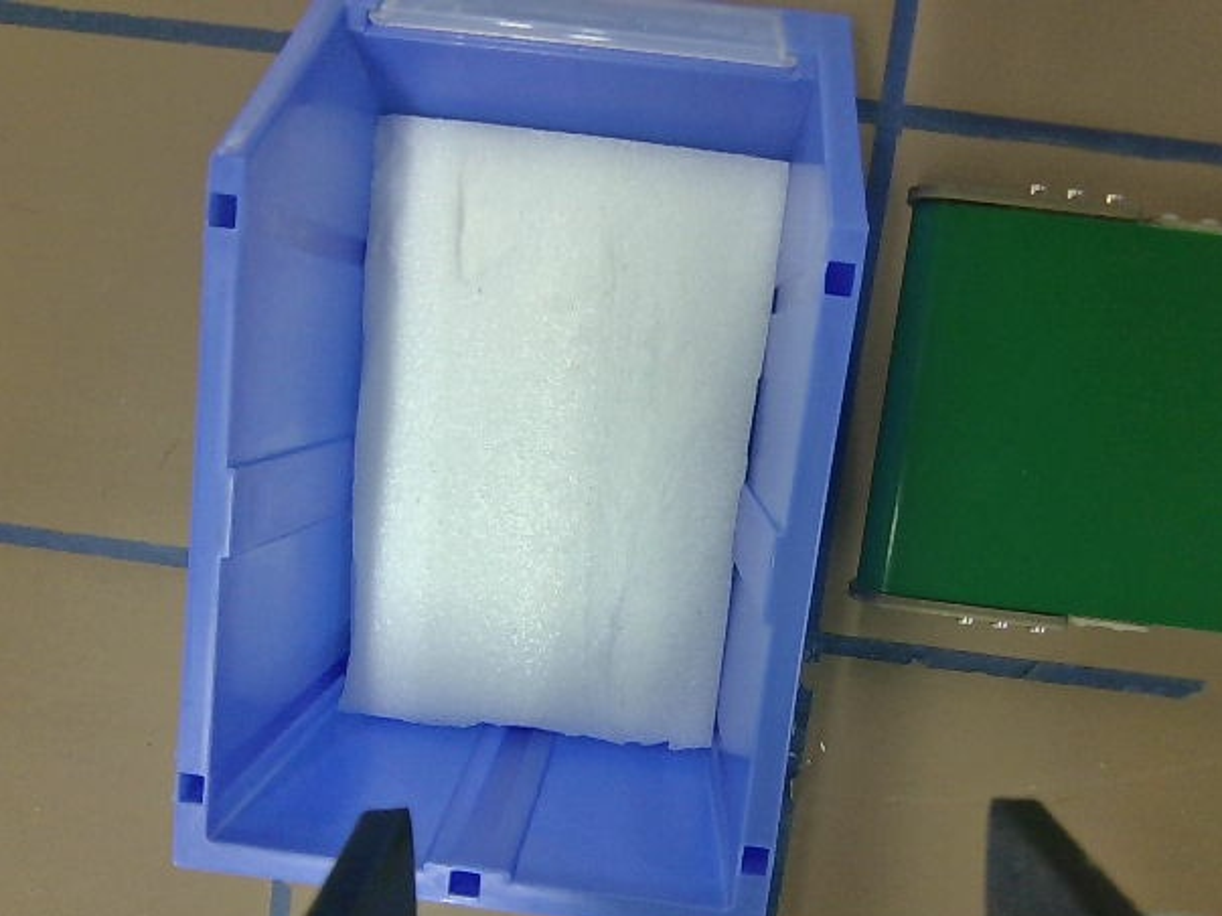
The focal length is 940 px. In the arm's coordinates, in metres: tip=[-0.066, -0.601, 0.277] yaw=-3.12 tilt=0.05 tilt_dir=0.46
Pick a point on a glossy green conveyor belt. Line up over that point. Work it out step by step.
Glossy green conveyor belt: at (1060, 406)
Where the gripper would land: (672, 548)
Error right in the image ≈ 0.148 m
Error up in the image ≈ 0.062 m
Image right, in the arm's axes = (cos(yaw), sin(yaw)) = (cos(-3.12), sin(-3.12)) = (-1.000, -0.022)
Image up, in the arm's axes = (-sin(yaw), cos(yaw)) = (0.022, -1.000)
Move = error right × image right + error up × image up = 0.148 × (-1.000, -0.022) + 0.062 × (0.022, -1.000) = (-0.147, -0.065) m
Target = tip + move = (-0.066, -0.601) + (-0.147, -0.065) = (-0.213, -0.666) m
Distance to move = √((-0.147)² + (-0.065)²) = 0.161 m
Lined up to begin with (within 0.02 m)? 0.161 ≥ 0.02, so no
